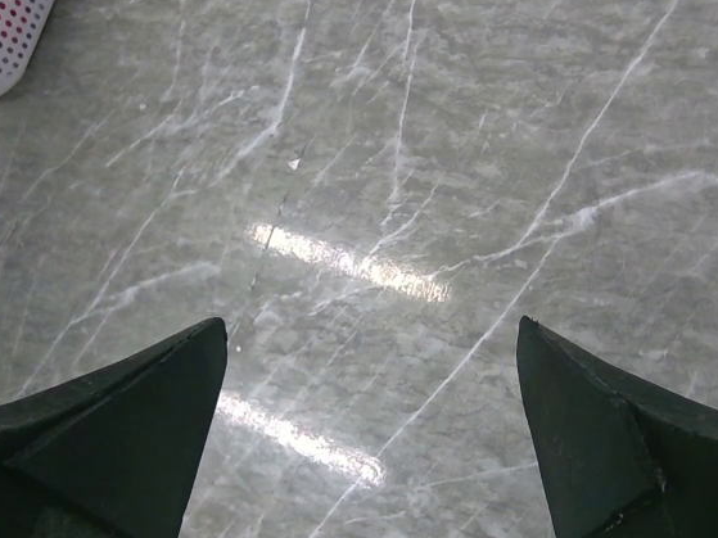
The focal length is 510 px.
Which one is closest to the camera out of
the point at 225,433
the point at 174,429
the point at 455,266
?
the point at 174,429

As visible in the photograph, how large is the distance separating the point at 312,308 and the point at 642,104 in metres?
0.287

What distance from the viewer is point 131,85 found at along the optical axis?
1.639 ft

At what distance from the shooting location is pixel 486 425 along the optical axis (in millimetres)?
346

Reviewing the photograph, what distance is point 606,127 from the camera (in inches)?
13.98

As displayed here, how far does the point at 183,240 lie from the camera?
0.449 m

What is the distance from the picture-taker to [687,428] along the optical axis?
0.224 ft

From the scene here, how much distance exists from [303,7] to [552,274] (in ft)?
1.051

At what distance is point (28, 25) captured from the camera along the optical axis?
52.5 centimetres

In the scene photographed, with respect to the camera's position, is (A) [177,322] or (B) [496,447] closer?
(B) [496,447]

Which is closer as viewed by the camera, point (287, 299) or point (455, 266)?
point (455, 266)

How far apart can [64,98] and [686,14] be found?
0.563 metres

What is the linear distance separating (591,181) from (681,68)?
0.339ft

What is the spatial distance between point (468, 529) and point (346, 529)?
88 mm

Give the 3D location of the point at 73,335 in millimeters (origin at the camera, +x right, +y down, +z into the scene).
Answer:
(-257, 60, 468)

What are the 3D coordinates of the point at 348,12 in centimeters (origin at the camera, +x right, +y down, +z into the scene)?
(-0.9, -22.4, 43.8)

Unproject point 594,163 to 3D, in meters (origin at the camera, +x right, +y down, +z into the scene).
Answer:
(0.169, -0.076, 0.353)

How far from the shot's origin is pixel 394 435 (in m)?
0.364

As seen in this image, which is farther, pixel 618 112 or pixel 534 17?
pixel 534 17

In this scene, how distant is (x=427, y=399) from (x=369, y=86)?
10.07 inches

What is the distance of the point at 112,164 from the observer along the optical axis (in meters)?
0.489

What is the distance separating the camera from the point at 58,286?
483 mm

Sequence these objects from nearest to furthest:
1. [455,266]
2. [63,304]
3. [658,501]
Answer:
1. [658,501]
2. [455,266]
3. [63,304]
